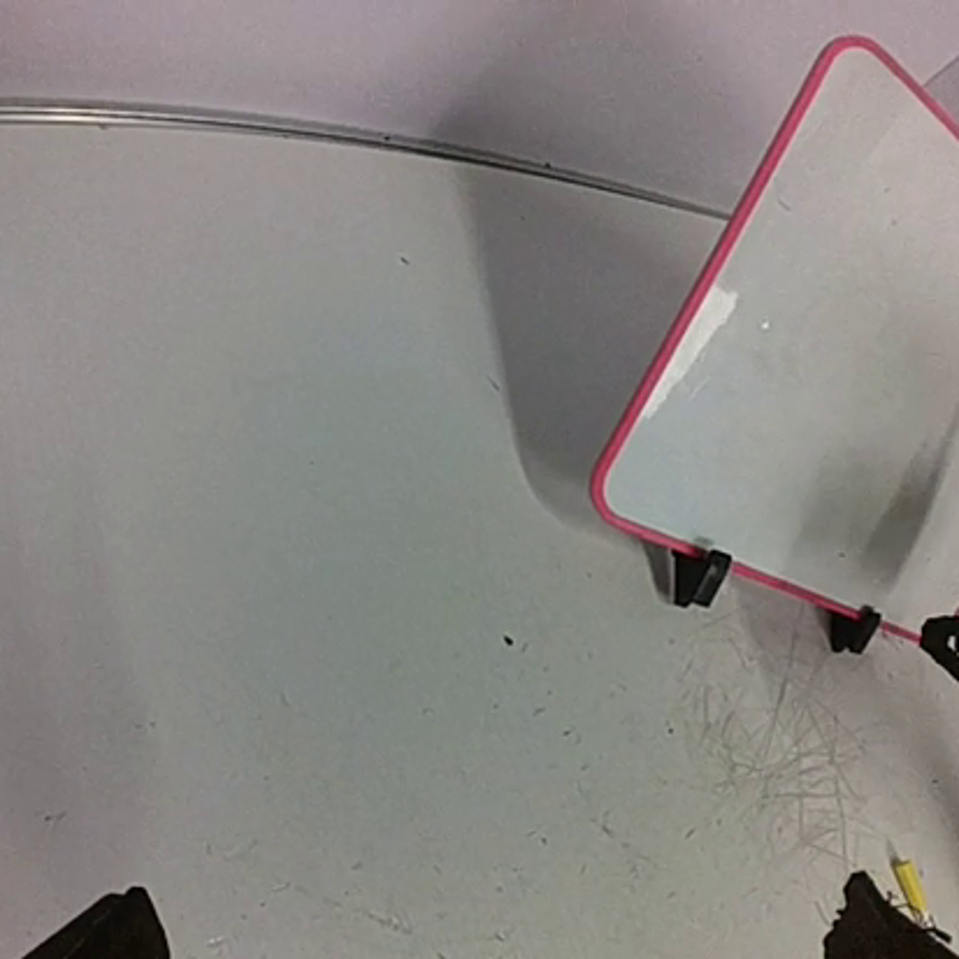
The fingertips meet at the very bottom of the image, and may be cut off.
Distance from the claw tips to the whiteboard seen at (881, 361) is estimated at 39.5 centimeters.
